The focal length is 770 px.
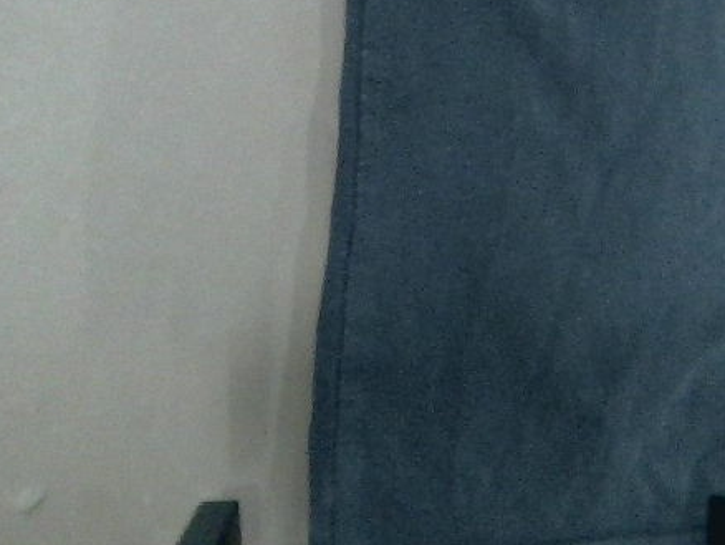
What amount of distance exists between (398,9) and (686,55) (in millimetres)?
96

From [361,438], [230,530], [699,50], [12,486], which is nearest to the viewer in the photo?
[230,530]

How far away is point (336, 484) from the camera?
0.190 metres

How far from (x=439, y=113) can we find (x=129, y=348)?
98mm

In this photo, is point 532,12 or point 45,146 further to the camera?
point 532,12

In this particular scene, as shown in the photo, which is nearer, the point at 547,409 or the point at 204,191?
the point at 204,191

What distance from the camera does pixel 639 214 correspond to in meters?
0.224

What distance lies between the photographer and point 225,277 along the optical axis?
0.187 m

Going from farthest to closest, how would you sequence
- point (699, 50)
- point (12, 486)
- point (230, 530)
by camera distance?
point (699, 50), point (12, 486), point (230, 530)

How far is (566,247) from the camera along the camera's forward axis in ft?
0.705

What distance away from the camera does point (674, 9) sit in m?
0.232

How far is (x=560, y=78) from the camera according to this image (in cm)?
21.6

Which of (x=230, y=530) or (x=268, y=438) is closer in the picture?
(x=230, y=530)

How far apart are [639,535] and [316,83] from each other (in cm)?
15.4

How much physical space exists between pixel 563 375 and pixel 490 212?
0.161 feet

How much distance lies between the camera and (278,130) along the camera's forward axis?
0.192 m

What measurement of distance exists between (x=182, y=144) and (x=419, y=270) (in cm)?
6.7

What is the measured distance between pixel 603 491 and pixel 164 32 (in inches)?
6.56

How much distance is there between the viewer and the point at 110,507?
0.582 feet

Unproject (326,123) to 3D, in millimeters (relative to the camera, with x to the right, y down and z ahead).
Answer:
(-9, -38, 196)

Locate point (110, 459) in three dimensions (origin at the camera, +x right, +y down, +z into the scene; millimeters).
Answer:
(-56, 41, 178)

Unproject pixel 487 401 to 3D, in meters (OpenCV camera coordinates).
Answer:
(0.033, 0.034, 0.204)

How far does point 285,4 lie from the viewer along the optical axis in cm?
19.3
